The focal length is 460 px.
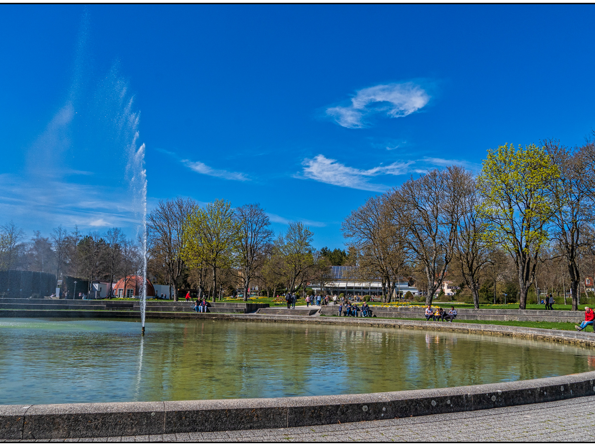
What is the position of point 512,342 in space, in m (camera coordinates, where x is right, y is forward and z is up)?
(10.18, 21.83, -5.67)

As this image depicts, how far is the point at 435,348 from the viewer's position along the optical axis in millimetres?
18875

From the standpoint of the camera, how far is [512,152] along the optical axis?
122 ft

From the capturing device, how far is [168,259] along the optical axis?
63.1 m

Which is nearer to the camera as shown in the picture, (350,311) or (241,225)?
(350,311)

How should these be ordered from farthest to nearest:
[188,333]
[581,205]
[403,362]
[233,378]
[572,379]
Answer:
1. [581,205]
2. [188,333]
3. [403,362]
4. [233,378]
5. [572,379]

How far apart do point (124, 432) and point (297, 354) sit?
1039 centimetres

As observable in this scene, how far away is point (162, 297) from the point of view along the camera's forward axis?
237 feet

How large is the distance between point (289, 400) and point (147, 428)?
1828mm

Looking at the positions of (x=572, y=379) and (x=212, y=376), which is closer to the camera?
(x=572, y=379)

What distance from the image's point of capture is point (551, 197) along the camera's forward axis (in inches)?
1418

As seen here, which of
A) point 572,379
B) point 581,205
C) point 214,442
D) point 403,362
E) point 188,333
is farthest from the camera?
point 581,205

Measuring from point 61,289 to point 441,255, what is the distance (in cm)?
4891

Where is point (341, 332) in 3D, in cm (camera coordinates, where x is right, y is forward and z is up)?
(255, 2666, -631)

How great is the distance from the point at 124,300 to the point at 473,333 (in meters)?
38.5

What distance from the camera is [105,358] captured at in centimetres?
1374

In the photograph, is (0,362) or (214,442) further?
(0,362)

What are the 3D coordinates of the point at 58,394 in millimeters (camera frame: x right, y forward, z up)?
(-4523, 8859, -3237)

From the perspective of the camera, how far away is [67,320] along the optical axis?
101 feet

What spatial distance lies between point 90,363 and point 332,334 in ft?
47.7

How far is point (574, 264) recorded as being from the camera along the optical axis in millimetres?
36506

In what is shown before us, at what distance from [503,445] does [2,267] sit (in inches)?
2582

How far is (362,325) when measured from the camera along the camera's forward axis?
32458mm
